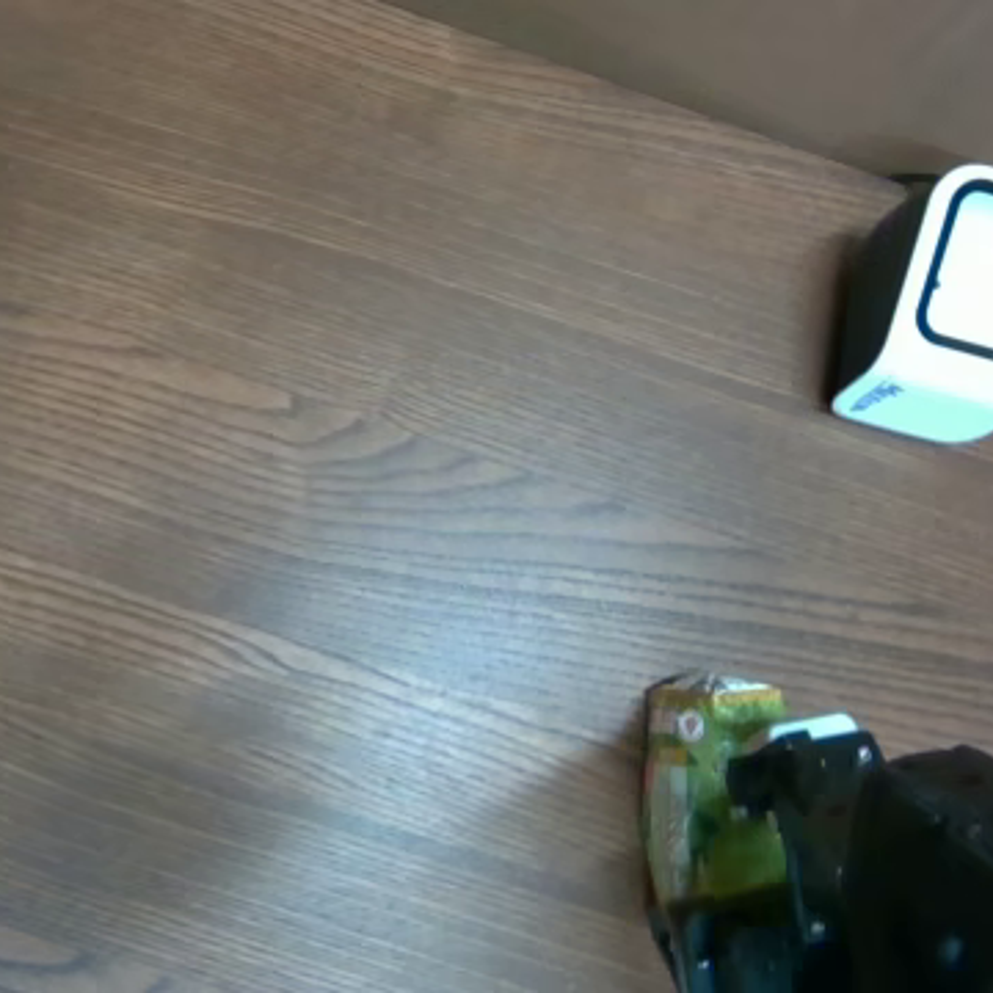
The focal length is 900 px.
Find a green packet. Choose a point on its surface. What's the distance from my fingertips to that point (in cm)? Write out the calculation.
Where the fingertips would meet: pixel (356, 816), depth ≈ 9.5 cm
Green packet: pixel (713, 850), depth ≈ 38.0 cm
Forward = object depth - fingertip depth = 38.0 - 9.5 = 28.5 cm
Right of the fingertips ≈ 14.9 cm
Down from the fingertips ≈ 11.6 cm
Straight-line distance = √(forward² + right² + down²) = √(28.5² + 14.9² + 11.6²) = 34.2 cm
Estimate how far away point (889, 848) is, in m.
0.09
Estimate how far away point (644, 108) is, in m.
0.54
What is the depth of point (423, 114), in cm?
51.9
